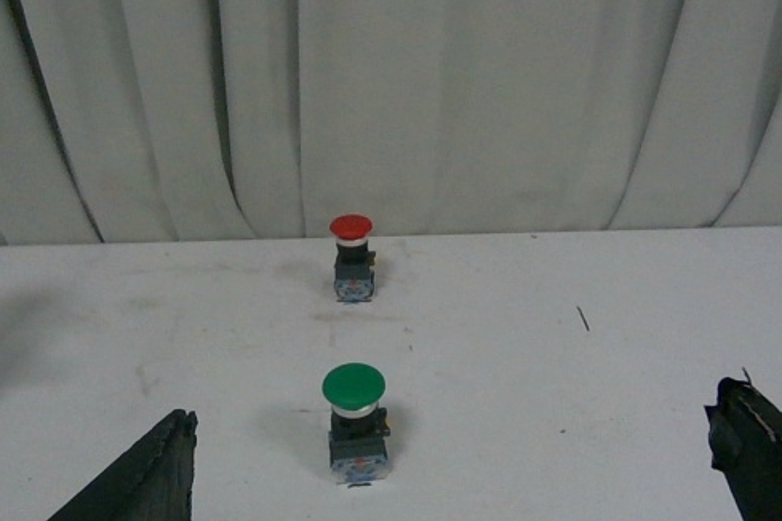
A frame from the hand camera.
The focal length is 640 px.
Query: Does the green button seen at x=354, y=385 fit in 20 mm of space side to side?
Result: No.
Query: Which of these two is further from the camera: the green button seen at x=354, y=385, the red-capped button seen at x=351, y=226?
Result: The red-capped button.
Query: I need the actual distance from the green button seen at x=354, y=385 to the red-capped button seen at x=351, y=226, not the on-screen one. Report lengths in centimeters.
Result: 21.8 cm.
